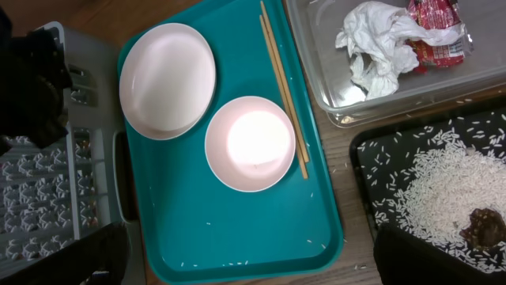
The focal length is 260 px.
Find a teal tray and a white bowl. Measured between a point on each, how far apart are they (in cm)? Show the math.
Teal tray: at (273, 233), depth ≈ 35.2 cm
White bowl: at (168, 80), depth ≈ 42.4 cm
Gap across the image ≈ 28.3 cm
Depth gap = 42.4 − 35.2 = 7.2 cm
Straight-line distance = √(gap across the image² + depth gap²) = √(28.3² + 7.2²) = 29.2 cm
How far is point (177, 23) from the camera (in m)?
0.409
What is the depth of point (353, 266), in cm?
31.7
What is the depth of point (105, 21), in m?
0.491
